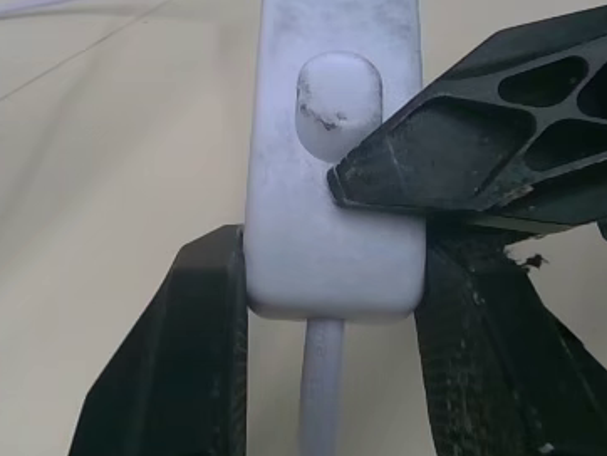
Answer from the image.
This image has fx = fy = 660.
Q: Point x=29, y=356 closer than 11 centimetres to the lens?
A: no
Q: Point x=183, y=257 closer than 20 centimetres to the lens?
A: yes
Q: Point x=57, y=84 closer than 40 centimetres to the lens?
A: yes
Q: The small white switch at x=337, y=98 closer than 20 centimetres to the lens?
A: yes
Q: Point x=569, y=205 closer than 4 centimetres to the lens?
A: no
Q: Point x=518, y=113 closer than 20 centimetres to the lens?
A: yes
